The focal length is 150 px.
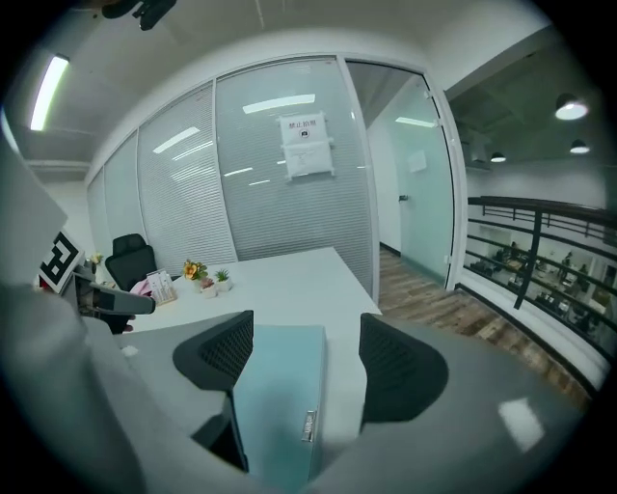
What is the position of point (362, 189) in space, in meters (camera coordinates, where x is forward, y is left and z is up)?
(0.969, -0.390, 0.385)

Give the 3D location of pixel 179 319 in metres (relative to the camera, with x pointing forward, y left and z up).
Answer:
(0.352, 0.415, -0.248)

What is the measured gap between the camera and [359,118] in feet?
2.71

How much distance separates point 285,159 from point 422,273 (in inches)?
77.72

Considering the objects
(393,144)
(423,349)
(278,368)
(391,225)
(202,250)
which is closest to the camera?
(423,349)

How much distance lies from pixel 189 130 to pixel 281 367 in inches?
63.36

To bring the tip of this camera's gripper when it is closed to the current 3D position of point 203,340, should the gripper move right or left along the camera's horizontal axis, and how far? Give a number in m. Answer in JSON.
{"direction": "left", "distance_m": 0.035}

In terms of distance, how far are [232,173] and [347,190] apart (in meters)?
0.84

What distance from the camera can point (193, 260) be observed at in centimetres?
110.7

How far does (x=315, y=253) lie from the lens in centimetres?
81.6

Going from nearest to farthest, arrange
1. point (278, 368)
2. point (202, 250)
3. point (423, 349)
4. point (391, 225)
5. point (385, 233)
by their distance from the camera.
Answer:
1. point (423, 349)
2. point (278, 368)
3. point (202, 250)
4. point (391, 225)
5. point (385, 233)

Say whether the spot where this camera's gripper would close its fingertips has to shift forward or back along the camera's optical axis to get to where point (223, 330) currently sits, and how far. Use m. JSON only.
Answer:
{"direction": "back", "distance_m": 0.048}

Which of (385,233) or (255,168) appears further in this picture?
(385,233)

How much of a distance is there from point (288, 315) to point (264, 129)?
114.9 centimetres

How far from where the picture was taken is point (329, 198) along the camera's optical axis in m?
0.99

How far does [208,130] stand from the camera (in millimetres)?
844

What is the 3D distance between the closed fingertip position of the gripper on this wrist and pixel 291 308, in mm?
300

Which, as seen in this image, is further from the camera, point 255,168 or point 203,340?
point 255,168

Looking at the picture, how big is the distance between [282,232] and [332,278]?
0.64m

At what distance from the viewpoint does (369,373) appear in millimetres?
68

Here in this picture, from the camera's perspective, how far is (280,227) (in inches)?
41.00

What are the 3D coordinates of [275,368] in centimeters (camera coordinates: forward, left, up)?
(15.9, 4.3, -16.8)

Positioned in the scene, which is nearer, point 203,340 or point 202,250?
point 203,340

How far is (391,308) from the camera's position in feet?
3.93

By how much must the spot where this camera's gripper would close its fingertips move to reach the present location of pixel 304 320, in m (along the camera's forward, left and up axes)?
(0.217, 0.000, -0.131)

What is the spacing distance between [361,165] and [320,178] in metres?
0.31

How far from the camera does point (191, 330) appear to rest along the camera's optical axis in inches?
1.93
